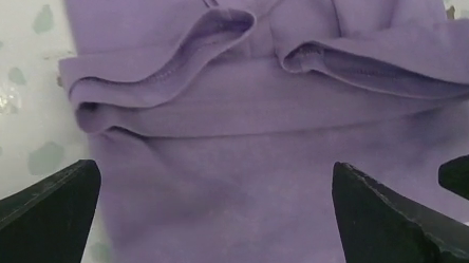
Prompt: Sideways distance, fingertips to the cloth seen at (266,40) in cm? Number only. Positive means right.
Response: 2.7

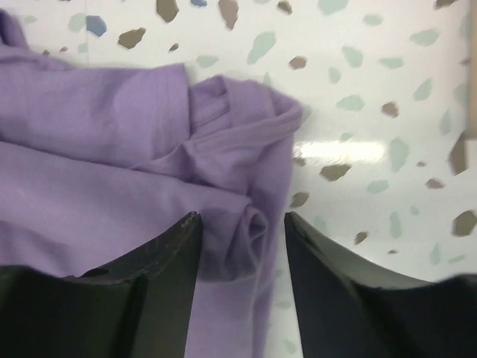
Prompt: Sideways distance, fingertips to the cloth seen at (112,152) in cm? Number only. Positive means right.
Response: -8.3

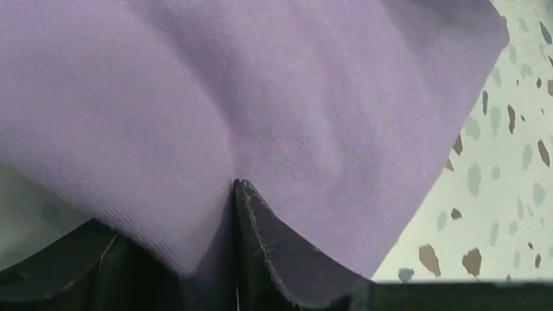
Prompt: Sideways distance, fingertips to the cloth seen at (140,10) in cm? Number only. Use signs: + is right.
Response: -1.5

